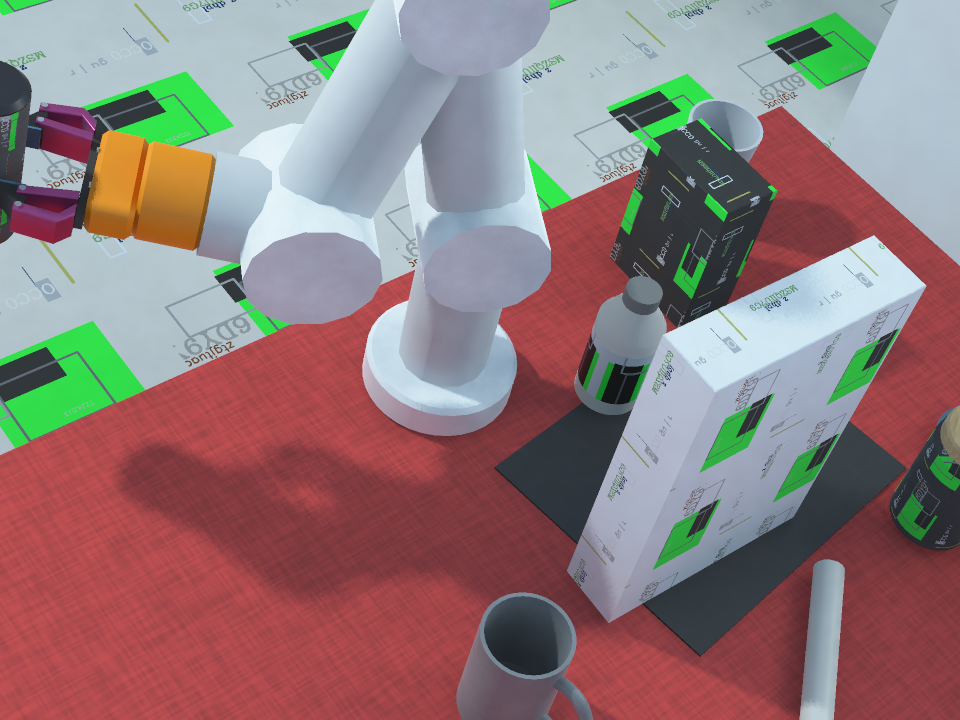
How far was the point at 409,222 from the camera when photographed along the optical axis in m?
2.495

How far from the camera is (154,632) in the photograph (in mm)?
1185

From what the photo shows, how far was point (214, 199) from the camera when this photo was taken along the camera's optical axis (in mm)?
1105

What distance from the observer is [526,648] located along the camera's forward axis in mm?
1196

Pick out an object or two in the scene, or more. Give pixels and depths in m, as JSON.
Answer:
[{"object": "box", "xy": [692, 220], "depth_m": 1.392}]

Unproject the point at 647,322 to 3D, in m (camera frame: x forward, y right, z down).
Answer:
(1.315, 0.134, -0.030)

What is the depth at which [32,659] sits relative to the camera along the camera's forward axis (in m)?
1.155

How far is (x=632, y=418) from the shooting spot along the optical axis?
112.6cm

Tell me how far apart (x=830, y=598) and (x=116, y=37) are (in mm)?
1754

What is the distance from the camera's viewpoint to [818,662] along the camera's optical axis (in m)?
1.241

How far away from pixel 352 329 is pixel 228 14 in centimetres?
146.6

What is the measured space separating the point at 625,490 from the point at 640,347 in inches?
7.34

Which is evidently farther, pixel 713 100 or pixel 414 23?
pixel 713 100

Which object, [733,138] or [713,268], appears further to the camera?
[733,138]

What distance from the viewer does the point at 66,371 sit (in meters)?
2.205

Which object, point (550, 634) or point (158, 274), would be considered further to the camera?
point (158, 274)

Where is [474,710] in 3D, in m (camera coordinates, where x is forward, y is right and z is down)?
(1.162, -0.004, 0.247)

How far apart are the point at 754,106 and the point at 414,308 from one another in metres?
1.659
